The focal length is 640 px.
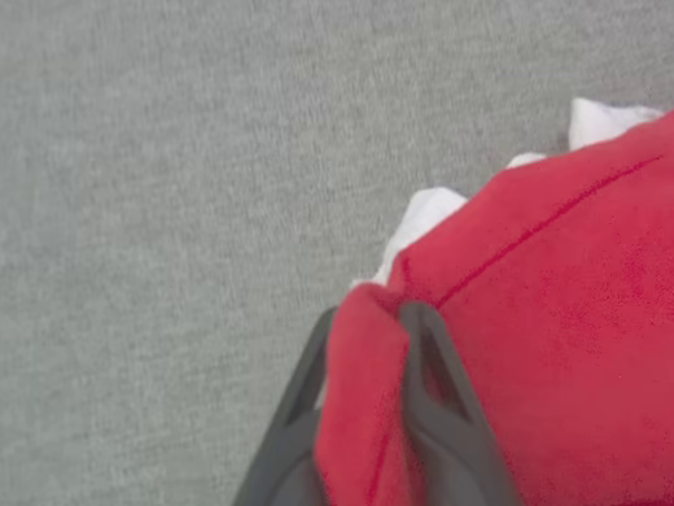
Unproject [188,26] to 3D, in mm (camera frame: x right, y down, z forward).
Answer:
(-51, -78, 228)

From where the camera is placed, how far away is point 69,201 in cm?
21.2

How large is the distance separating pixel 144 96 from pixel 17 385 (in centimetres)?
9.9

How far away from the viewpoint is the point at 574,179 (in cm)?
12.7

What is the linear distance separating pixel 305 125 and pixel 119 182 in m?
0.06

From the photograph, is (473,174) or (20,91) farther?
(20,91)

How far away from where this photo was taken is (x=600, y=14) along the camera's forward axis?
19.7 centimetres

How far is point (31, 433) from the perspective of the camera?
0.616 ft

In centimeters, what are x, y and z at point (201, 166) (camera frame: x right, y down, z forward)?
(-4.2, -2.7, 20.6)

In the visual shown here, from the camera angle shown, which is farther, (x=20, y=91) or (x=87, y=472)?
(x=20, y=91)

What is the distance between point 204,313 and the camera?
188 millimetres

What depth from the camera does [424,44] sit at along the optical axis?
8.09 inches

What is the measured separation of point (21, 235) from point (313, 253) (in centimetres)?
9.5

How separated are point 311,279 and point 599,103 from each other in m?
0.10

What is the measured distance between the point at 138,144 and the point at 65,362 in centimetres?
7.2

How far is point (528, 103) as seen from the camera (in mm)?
191

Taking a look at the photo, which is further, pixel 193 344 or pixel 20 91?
pixel 20 91

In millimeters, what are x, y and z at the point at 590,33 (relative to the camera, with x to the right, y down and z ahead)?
(80, -70, 195)

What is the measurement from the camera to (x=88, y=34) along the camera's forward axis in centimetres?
23.6

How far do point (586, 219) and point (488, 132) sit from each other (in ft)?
0.24

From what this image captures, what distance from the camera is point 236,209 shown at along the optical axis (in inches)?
7.79
